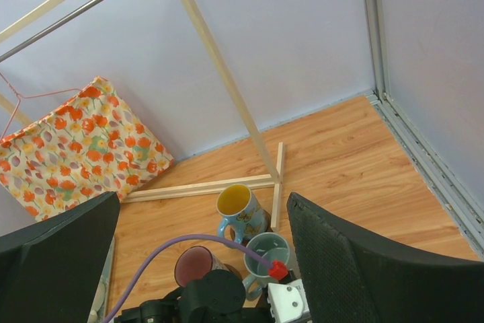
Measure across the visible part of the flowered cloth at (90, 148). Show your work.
True size ~ 41.4 cm
Edges: (13, 195), (139, 119)
Size in pixels = sqrt((139 - 13)**2 + (195 - 119)**2) = 147 px
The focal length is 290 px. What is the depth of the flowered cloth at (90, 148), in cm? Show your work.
Distance from the camera = focal length * true size / size in pixels = 290 * 41.4 / 147 = 81.7 cm
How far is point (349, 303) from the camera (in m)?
0.081
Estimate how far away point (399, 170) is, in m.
0.633
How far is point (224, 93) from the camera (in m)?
0.870
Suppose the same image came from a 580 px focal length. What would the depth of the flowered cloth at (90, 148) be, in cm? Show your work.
Distance from the camera = focal length * true size / size in pixels = 580 * 41.4 / 147 = 163.3 cm
